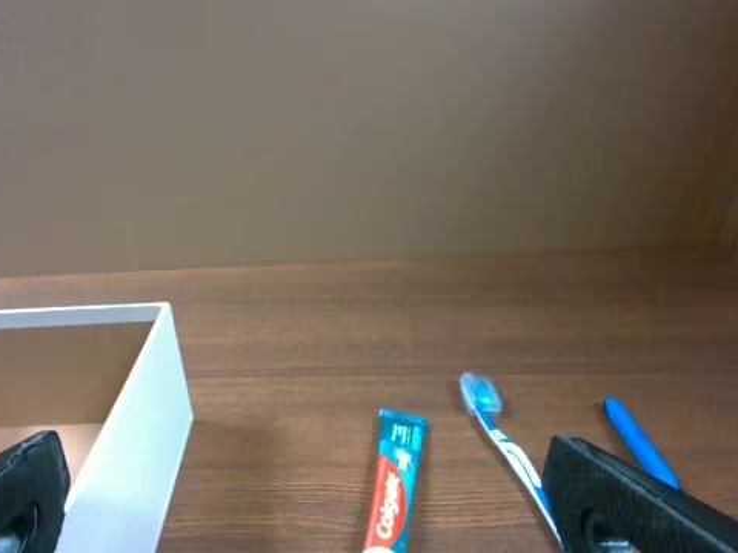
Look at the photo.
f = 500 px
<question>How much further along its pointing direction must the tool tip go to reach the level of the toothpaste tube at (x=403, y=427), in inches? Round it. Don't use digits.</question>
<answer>Eight inches</answer>
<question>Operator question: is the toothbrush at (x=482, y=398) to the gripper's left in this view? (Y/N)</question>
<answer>N</answer>
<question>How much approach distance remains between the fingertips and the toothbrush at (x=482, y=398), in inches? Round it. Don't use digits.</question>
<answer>Nine inches</answer>
